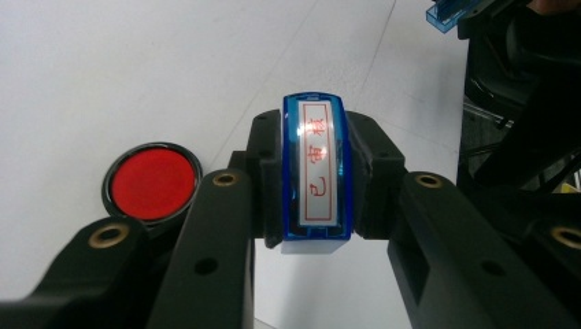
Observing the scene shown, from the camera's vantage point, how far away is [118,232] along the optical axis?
0.205 ft

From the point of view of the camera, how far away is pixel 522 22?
0.279 meters

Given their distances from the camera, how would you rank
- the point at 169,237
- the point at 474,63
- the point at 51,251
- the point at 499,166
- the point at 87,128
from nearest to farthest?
1. the point at 169,237
2. the point at 51,251
3. the point at 87,128
4. the point at 499,166
5. the point at 474,63

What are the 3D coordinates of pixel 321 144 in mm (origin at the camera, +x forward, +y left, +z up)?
(93, -10, 6)

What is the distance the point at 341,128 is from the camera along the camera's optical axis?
0.316 feet

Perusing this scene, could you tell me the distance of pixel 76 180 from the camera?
0.706ft

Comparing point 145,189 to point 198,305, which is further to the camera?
point 145,189

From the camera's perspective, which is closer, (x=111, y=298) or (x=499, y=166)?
(x=111, y=298)

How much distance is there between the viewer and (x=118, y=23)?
302mm

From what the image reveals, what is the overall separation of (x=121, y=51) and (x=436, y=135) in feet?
1.036

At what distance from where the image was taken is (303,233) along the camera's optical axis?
0.093m

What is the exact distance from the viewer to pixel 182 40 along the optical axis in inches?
11.94

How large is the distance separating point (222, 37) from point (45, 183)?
0.208m

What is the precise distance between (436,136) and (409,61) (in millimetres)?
105

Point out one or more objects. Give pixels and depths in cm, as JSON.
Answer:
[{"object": "stamp", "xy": [317, 170], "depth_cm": 9.2}]

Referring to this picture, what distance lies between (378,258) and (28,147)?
0.276 meters

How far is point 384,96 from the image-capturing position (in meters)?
0.305

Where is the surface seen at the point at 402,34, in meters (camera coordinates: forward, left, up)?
(0.363, -0.137, 0.159)
